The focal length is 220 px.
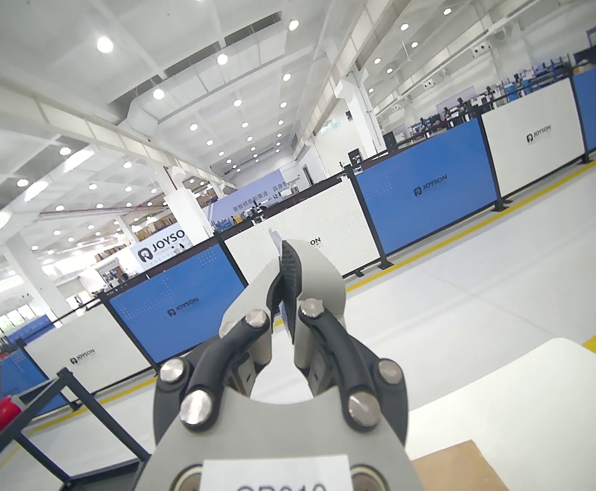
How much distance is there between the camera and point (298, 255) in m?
0.106

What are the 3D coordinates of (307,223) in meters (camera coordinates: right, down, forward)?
(0.155, -0.180, 2.284)

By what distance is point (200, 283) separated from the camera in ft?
7.665

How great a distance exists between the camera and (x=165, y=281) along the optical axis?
7.563 feet

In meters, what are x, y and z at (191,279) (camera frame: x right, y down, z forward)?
(-1.026, 0.386, 2.319)

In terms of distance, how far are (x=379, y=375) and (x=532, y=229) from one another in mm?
2791

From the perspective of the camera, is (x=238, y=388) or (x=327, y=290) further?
(x=327, y=290)

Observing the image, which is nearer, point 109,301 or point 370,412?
point 370,412

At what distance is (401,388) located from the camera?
0.064 m

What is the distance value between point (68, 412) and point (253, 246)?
3208 millimetres

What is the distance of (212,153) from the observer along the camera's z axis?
6792 millimetres

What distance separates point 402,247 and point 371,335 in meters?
1.165

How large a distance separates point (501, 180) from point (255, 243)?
9.158ft

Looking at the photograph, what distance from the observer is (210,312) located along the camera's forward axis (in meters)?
2.432

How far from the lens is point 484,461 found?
0.270 metres

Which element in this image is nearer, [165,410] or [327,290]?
[165,410]

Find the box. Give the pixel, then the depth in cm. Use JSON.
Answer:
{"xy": [449, 465], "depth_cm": 28.9}

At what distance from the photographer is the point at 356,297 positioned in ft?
7.211
